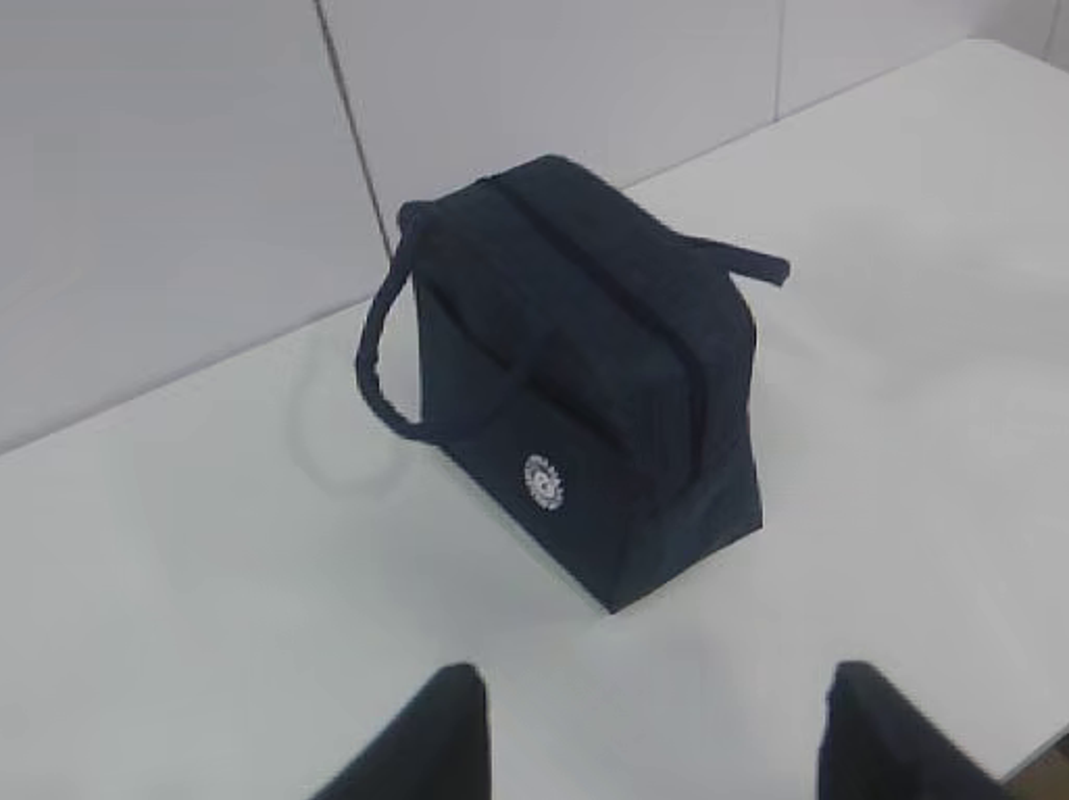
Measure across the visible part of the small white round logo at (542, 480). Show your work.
True span ≈ 3.3 cm
Opposite edges: (531, 457), (557, 510)
Span in the image = √((557 - 531)² + (510 - 457)²) = 59 px
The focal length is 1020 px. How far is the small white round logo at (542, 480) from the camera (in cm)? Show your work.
Depth = focal length × true span / span in the image = 1020 × 3.3 / 59 = 57.1 cm
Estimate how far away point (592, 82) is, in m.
0.808
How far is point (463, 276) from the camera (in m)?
0.555
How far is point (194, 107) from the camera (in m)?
0.635
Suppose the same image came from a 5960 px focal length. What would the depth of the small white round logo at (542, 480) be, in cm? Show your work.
Depth = focal length × true span / span in the image = 5960 × 3.3 / 59 = 333.4 cm
